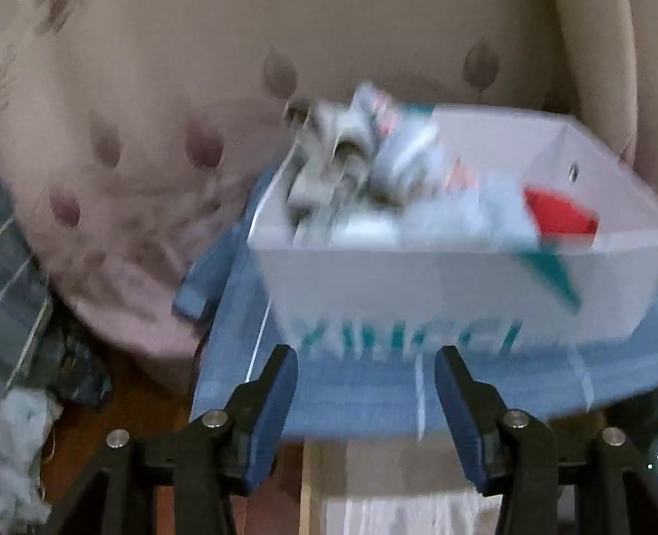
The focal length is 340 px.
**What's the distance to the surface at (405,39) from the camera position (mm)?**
Looks like 374 millimetres.

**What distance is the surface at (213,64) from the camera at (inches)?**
Around 16.2 inches.

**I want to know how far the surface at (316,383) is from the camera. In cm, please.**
It's 23.4 centimetres away.

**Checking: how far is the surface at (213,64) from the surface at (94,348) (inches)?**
roughly 29.9 inches

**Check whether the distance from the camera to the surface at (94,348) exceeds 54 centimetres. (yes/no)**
Yes

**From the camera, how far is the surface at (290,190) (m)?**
It's about 0.247 metres away.

